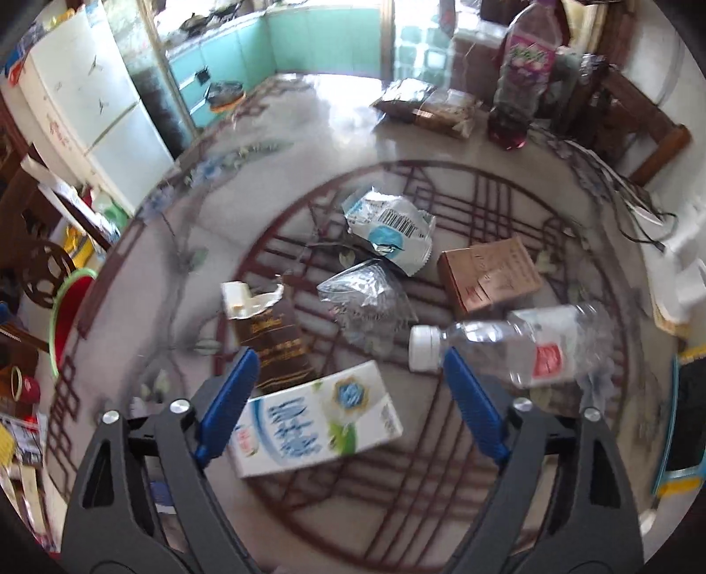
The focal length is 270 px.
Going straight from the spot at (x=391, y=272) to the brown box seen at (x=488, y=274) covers 83 millimetres.
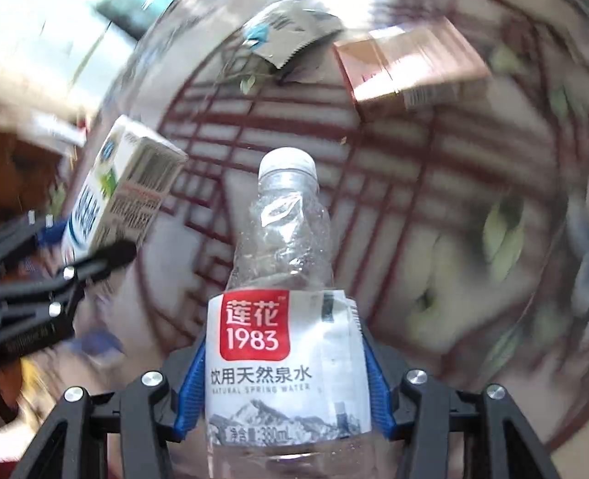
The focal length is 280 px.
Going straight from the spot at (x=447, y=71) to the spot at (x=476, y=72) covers 20 millimetres.
